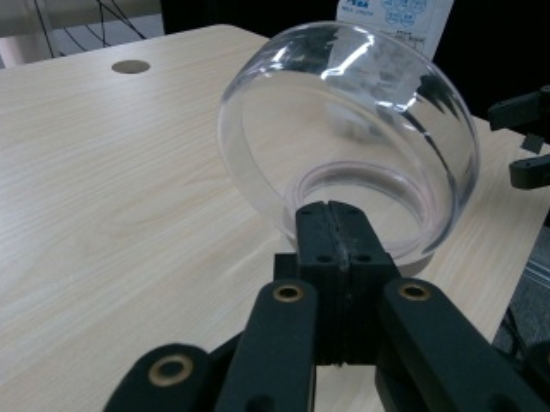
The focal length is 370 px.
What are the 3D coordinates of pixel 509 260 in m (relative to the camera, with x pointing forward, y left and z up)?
(0.283, -0.186, -0.043)

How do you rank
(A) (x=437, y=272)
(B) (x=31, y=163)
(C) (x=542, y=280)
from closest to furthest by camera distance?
1. (A) (x=437, y=272)
2. (B) (x=31, y=163)
3. (C) (x=542, y=280)

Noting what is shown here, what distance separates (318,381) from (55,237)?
20.7cm

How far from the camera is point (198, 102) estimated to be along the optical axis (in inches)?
17.91

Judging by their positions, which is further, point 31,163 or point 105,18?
point 105,18

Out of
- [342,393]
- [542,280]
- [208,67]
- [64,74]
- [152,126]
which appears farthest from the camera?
[542,280]

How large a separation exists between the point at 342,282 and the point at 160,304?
0.186 m

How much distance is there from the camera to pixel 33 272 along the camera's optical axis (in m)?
0.252

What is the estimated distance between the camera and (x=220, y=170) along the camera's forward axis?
35.1 cm

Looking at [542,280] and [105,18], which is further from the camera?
[105,18]

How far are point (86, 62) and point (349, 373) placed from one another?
512 mm

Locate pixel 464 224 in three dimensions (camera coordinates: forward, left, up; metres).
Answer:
(0.313, -0.165, -0.016)

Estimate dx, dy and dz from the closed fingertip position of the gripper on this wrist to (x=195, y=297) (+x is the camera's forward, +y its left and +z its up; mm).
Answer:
(131, 68, -52)

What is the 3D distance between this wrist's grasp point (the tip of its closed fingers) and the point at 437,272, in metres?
0.195

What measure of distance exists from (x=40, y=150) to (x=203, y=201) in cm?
16.7

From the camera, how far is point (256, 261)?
269 millimetres

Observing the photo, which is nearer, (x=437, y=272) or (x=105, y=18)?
(x=437, y=272)

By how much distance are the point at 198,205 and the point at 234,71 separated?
295 mm

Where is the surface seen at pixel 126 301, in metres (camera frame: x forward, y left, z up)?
(0.239, 0.093, -0.060)

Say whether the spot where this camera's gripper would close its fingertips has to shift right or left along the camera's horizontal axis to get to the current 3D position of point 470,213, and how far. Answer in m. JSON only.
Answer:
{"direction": "right", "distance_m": 0.159}

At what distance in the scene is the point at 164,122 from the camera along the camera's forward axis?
0.410 metres

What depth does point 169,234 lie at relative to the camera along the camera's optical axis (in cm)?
28.5

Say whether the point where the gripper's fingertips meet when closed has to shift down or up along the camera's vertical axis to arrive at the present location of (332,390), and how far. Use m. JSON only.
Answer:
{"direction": "down", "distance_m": 0.094}

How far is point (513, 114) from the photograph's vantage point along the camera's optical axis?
30.4cm

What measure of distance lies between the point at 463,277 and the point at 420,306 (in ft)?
0.773

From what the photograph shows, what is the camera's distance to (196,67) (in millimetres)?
534

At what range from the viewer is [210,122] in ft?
1.374
